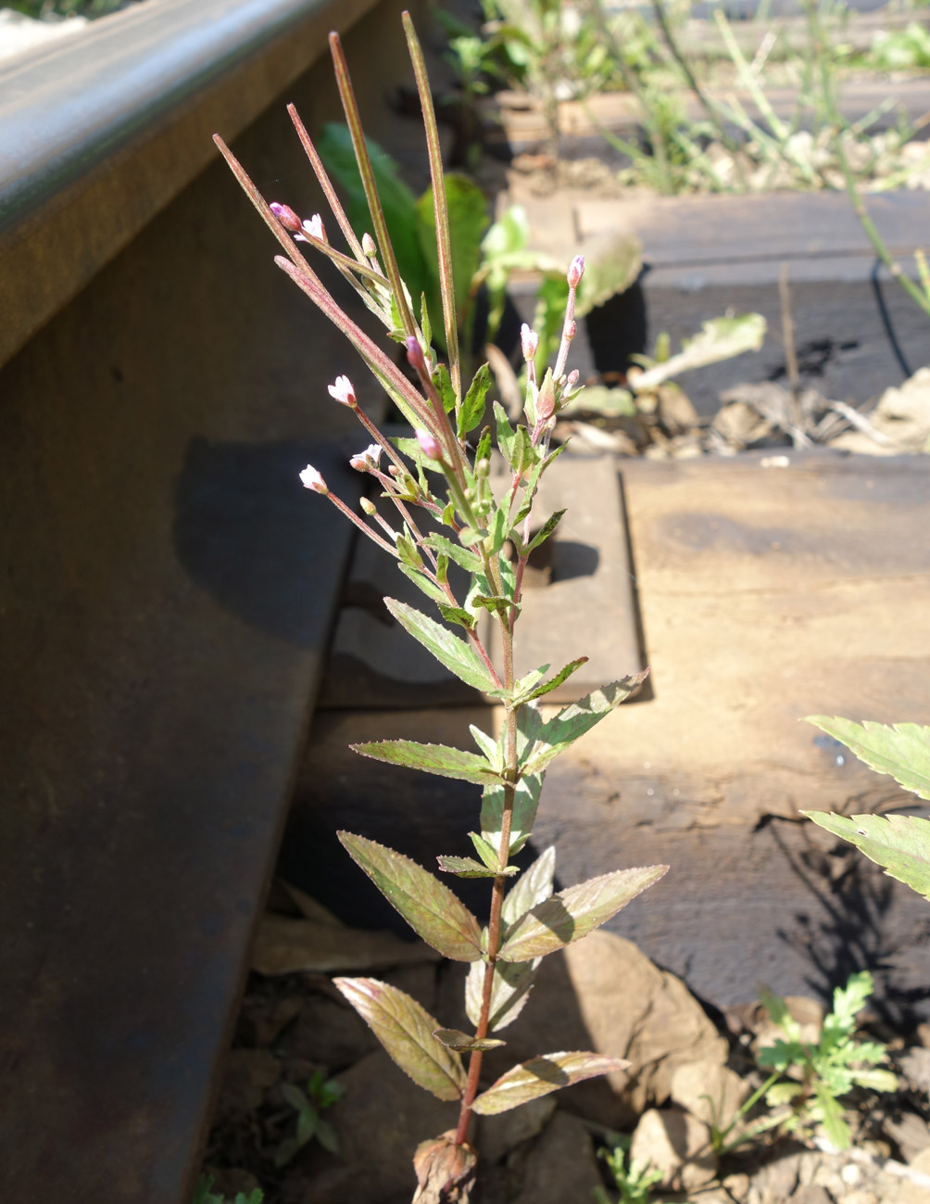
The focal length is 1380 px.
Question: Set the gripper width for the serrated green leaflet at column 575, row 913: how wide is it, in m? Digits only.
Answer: 0.011

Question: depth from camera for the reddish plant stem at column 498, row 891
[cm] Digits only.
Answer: 30.9

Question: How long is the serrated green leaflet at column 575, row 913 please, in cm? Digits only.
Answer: 4.3

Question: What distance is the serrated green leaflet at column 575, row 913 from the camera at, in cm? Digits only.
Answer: 31.3

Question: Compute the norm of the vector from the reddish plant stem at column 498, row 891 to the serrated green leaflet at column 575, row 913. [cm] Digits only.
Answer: 1.9

